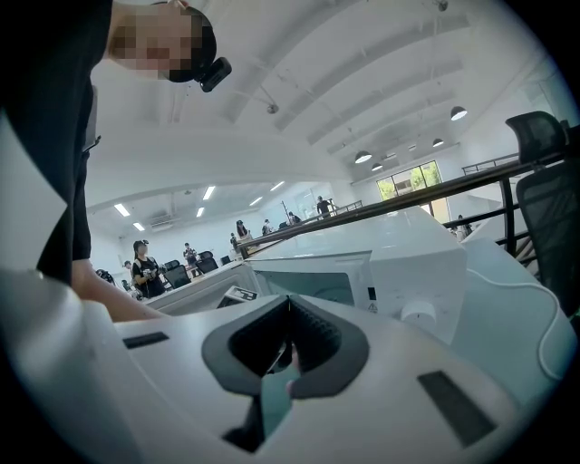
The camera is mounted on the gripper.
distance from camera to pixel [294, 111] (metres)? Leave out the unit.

2.901

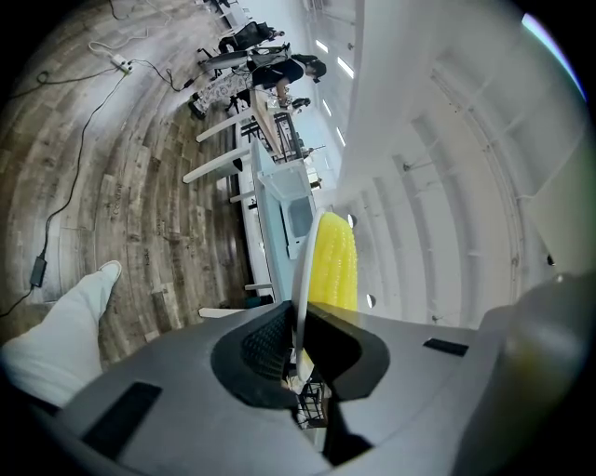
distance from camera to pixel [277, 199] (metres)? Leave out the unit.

0.983

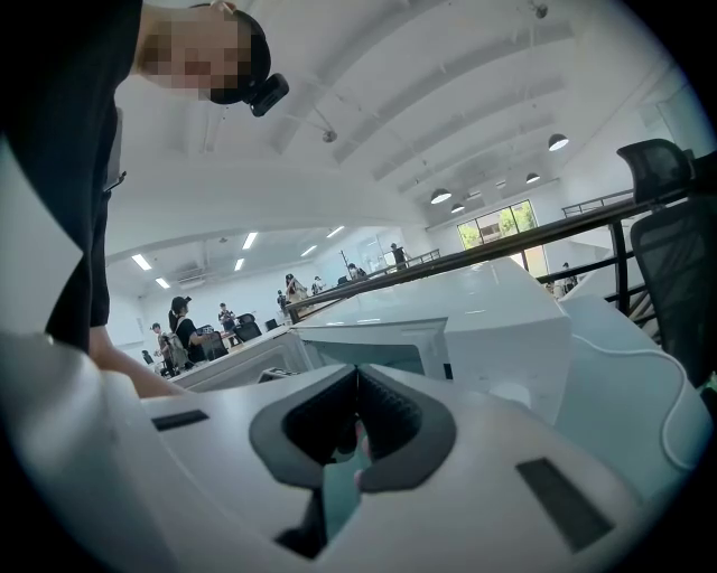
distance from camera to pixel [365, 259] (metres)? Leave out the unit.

4.956

